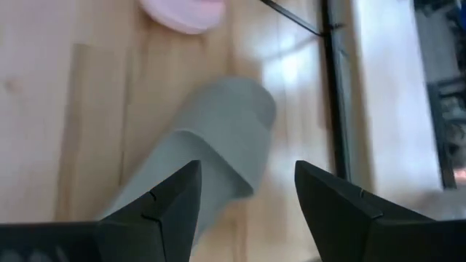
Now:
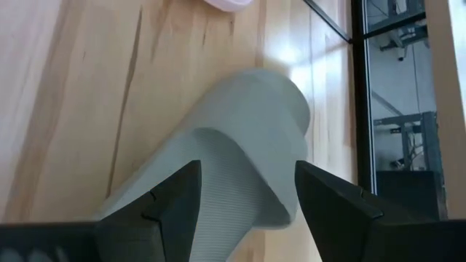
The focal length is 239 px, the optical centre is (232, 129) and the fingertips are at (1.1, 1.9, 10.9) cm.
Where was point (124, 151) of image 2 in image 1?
[129, 148]
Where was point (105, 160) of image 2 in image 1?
[114, 156]
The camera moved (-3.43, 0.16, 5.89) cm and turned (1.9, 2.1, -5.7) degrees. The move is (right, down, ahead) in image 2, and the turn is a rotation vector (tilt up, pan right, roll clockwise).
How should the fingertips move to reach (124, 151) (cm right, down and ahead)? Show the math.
In image 1: (129, 148)
Lens distortion: small
Corrected for the turn = (129, 148) rotated by (-1.9, -2.1, 5.7) degrees = (116, 145)
Shift in x = 116 - 124 = -8 px, too small to triangulate
Depth by eye ~ 15.5 cm
Right of the camera = (x - centre x) * depth / focal length = (124 - 232) * 15.5 / 239 = -7.0 cm
Down from the camera = (y - centre y) * depth / focal length = (151 - 129) * 15.5 / 239 = 1.4 cm
Offset = (right, down, depth) - fingertips = (-7.0, 1.4, 15.5) - (1.1, 1.9, 10.9) = (-8.1, -0.5, 4.6) cm
Between the fingers? no
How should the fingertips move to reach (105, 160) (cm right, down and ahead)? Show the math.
In image 1: (114, 156)
Lens distortion: small
Corrected for the turn = (114, 156) rotated by (-1.9, -2.1, 5.7) degrees = (100, 152)
Shift in y = 152 - 160 = -8 px, too small to triangulate
Depth by eye ~ 14.7 cm
Right of the camera = (x - centre x) * depth / focal length = (105 - 232) * 14.7 / 239 = -7.8 cm
Down from the camera = (y - centre y) * depth / focal length = (160 - 129) * 14.7 / 239 = 1.9 cm
Offset = (right, down, depth) - fingertips = (-7.8, 1.9, 14.7) - (1.1, 1.9, 10.9) = (-8.9, 0.0, 3.8) cm
Between the fingers? no
